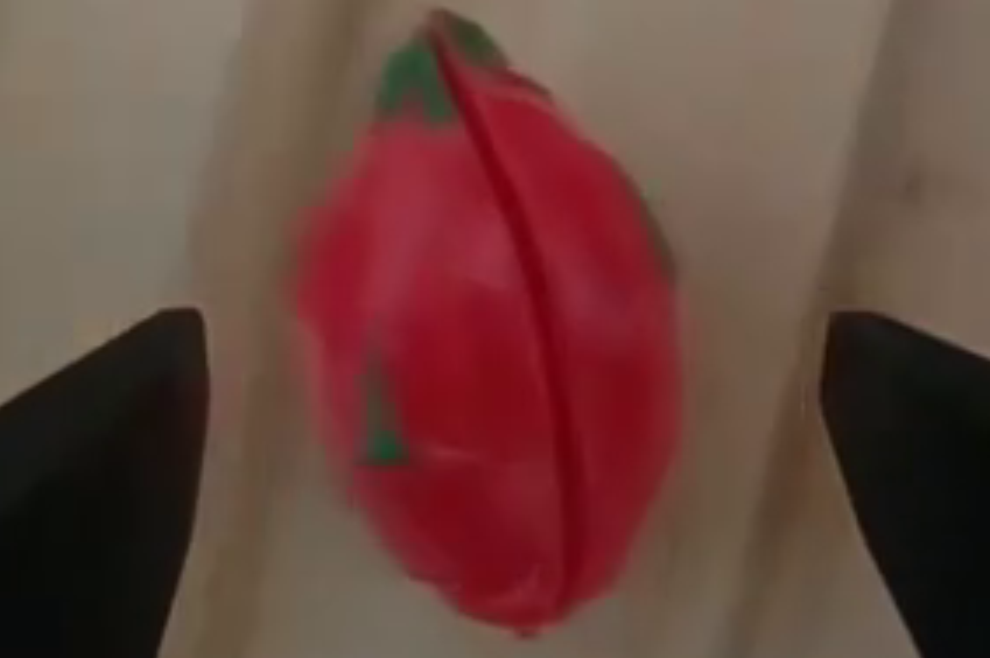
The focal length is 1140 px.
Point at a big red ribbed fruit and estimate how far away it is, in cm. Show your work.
Position in the image: (491, 372)
Endpoints: (330, 189), (650, 502)
Size in pixels = sqrt((650 - 330)**2 + (502 - 189)**2) = 448 px
True size ~ 5.5 cm
Depth = focal length * true size / size in pixels = 1140 * 5.5 / 448 = 14.0 cm
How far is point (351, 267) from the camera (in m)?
0.14
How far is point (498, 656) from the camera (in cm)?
16.6
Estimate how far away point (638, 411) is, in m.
0.13
